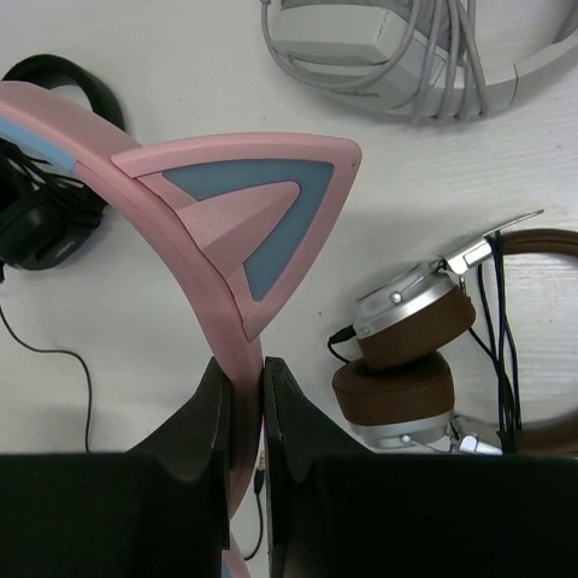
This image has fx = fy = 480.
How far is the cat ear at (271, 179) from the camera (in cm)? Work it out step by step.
Physical size ≈ 3.7 cm
Edge pixels: (193, 240), (327, 137)
Size in pixels = √((327 - 193)² + (240 - 137)²) = 169 px
Depth = focal length · physical size / size in pixels = 480 · 3.7 / 169 = 10.5 cm
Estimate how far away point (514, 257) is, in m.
0.311
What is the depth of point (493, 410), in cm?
32.2
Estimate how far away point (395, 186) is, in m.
0.338
